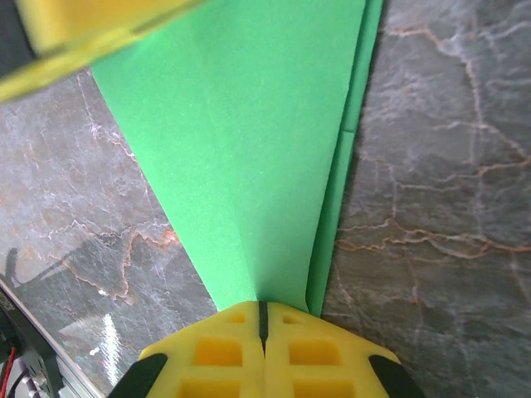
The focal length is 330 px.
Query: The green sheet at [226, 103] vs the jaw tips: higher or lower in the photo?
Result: Higher
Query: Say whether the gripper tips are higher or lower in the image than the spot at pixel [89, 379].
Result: Higher
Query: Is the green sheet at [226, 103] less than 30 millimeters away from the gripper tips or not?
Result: Nope
